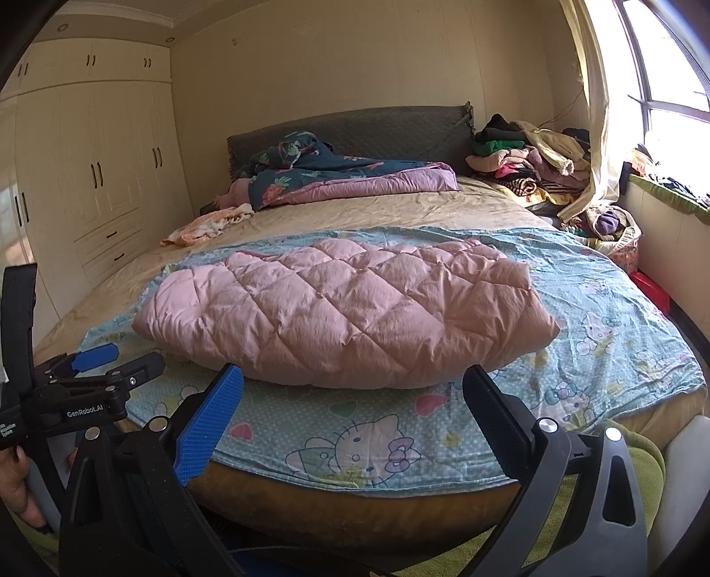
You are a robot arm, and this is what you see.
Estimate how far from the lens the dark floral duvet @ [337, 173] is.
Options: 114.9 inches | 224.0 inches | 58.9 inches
58.9 inches
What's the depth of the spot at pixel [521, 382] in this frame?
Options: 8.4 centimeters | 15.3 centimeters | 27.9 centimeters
27.9 centimeters
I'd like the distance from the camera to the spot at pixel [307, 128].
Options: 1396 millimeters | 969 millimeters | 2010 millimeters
2010 millimeters
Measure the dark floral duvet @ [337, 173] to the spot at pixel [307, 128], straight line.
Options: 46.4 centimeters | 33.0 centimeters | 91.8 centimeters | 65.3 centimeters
91.8 centimeters
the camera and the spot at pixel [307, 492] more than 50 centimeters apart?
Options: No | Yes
No
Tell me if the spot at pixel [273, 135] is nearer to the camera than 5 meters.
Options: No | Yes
Yes
